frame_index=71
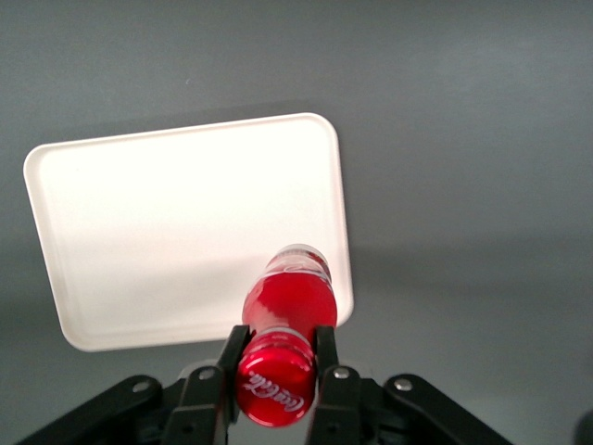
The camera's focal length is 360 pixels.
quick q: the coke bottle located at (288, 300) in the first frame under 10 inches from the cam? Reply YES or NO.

YES

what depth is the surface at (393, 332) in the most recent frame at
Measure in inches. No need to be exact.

19 inches

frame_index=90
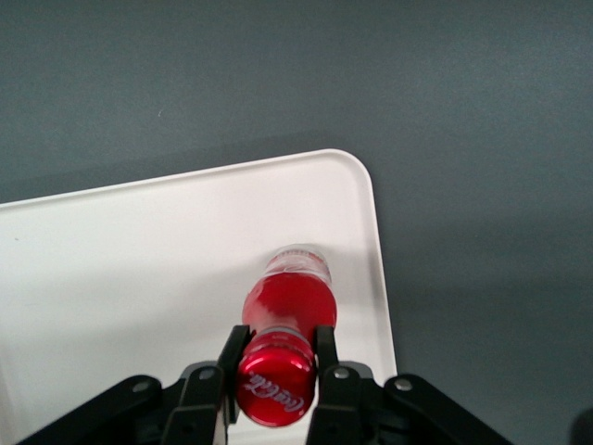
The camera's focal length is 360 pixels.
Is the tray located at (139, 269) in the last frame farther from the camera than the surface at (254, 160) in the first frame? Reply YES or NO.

NO

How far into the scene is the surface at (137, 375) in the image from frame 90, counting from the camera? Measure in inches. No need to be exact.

4 inches

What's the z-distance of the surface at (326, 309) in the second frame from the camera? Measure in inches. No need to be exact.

7 inches

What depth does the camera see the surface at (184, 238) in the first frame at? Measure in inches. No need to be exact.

18 inches

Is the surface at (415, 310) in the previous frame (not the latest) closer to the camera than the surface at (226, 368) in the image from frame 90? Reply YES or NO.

NO

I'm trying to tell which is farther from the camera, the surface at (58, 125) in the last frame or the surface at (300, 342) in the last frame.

the surface at (58, 125) in the last frame

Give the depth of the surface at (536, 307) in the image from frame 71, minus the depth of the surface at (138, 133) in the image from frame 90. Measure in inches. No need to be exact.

7 inches

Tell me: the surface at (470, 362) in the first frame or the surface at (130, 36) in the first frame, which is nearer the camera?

the surface at (130, 36) in the first frame

